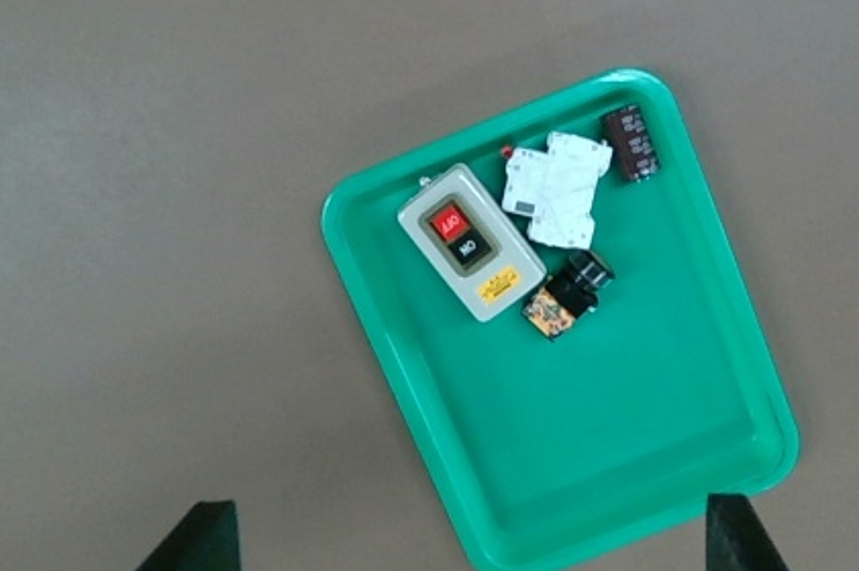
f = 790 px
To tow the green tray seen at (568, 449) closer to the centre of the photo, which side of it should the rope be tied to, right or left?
left
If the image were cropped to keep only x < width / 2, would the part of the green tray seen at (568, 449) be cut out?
yes
